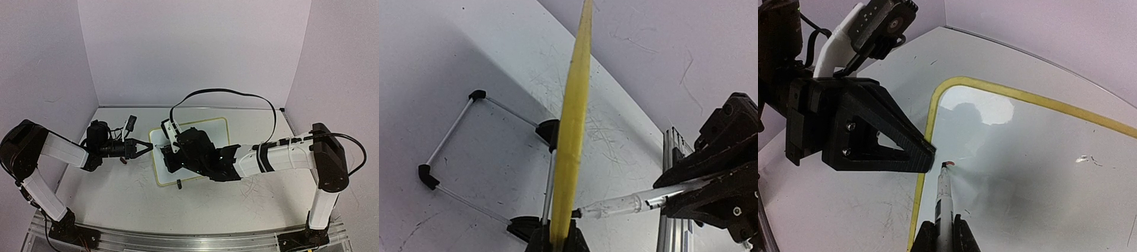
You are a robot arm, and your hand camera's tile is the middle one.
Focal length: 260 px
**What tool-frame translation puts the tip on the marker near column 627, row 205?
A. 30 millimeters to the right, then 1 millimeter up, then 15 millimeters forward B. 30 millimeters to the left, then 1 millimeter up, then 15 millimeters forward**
A.

